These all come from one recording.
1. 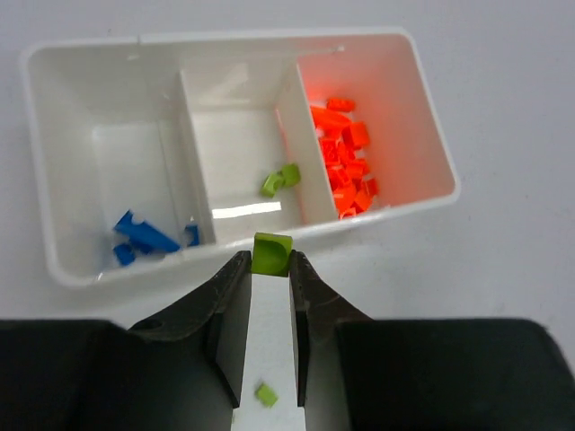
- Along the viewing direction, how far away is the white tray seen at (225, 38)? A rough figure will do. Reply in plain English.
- The picture puts the white tray seen at (225, 38) at a depth of 0.23 m.
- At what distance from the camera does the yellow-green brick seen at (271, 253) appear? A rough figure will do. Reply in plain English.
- The estimated depth of the yellow-green brick seen at (271, 253) from the camera is 0.14 m.
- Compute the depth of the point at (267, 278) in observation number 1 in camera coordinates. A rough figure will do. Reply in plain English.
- The camera's distance to the point at (267, 278) in observation number 1 comes out to 0.30 m.
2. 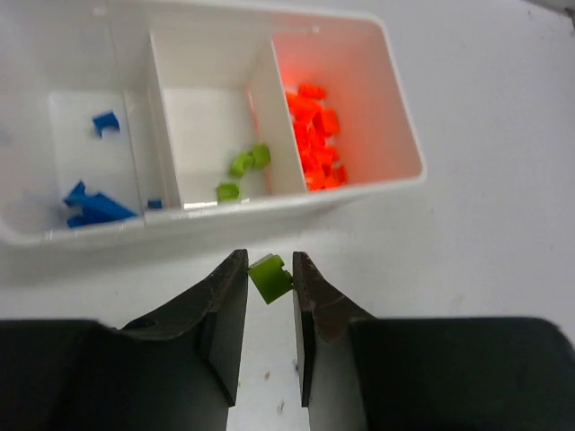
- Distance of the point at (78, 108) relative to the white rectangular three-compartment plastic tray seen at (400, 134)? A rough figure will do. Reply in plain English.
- Between the white rectangular three-compartment plastic tray seen at (400, 134) and the point at (78, 108), the distance is 0.25 m.
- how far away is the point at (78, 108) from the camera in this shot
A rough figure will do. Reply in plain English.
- The point at (78, 108) has a depth from the camera of 0.27 m.
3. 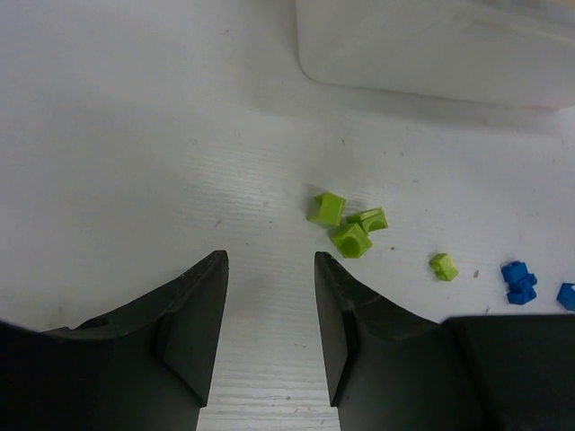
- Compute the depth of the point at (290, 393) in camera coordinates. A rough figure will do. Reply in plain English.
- The camera is separated from the point at (290, 393) by 0.19 m.
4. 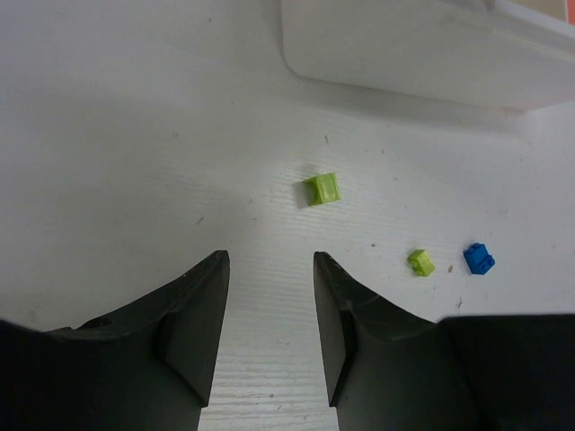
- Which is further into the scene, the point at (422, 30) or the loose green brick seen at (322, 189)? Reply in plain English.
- Comparing how far the point at (422, 30) and the loose green brick seen at (322, 189) are from the camera, the farther is the loose green brick seen at (322, 189).
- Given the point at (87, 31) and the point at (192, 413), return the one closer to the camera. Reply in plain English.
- Looking at the point at (87, 31) and the point at (192, 413), the camera sits closer to the point at (192, 413).
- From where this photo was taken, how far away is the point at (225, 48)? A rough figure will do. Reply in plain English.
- From where the picture was taken, the point at (225, 48) is about 0.19 m away.
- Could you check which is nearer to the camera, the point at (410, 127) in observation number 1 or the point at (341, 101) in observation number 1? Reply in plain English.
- Comparing the point at (410, 127) in observation number 1 and the point at (341, 101) in observation number 1, the smaller distance from the camera belongs to the point at (410, 127) in observation number 1.
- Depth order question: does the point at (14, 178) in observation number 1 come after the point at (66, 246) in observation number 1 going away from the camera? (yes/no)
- Yes.
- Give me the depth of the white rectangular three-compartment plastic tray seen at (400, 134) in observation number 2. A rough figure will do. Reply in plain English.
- As far as I can tell, the white rectangular three-compartment plastic tray seen at (400, 134) in observation number 2 is 0.27 m from the camera.
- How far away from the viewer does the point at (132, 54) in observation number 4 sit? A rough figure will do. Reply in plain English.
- The estimated depth of the point at (132, 54) in observation number 4 from the camera is 0.17 m.
